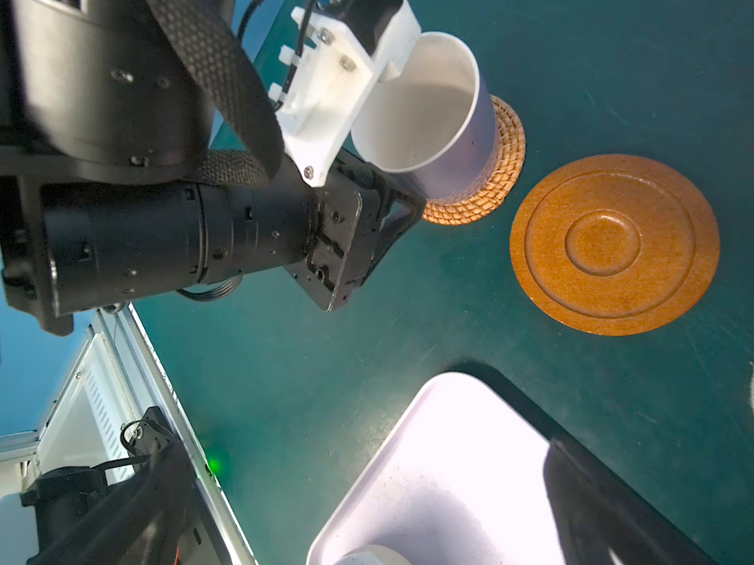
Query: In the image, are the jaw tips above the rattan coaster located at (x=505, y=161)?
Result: No
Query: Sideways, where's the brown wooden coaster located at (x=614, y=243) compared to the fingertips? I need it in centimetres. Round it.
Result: Right by 17 centimeters
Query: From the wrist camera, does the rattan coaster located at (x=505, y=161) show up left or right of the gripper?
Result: Right
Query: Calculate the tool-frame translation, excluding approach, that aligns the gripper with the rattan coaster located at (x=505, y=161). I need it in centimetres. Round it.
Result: Right by 12 centimeters; up by 2 centimeters
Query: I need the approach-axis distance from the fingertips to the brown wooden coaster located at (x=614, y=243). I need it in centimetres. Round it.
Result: Approximately 15 centimeters
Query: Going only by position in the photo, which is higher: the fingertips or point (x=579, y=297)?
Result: Point (x=579, y=297)
